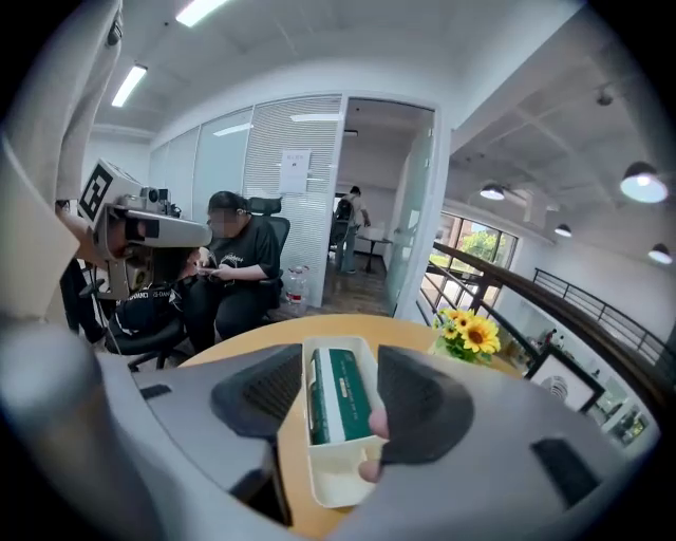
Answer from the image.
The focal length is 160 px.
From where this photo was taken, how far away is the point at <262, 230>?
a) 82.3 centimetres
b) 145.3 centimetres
a
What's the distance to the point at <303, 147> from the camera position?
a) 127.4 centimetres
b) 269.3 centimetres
a
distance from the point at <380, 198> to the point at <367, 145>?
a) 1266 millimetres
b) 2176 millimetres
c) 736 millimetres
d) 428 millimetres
a
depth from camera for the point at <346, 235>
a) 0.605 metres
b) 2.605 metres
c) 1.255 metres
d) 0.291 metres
b
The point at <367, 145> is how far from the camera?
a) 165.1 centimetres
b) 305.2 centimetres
b
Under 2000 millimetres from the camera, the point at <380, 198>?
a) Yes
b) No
b
